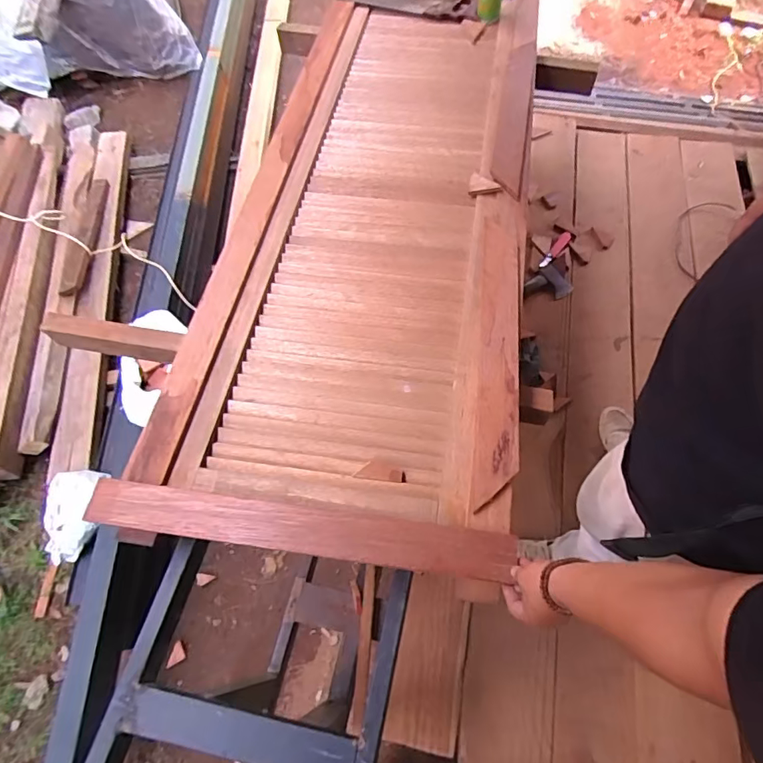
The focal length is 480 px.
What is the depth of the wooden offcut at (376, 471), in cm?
76.4
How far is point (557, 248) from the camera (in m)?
1.648
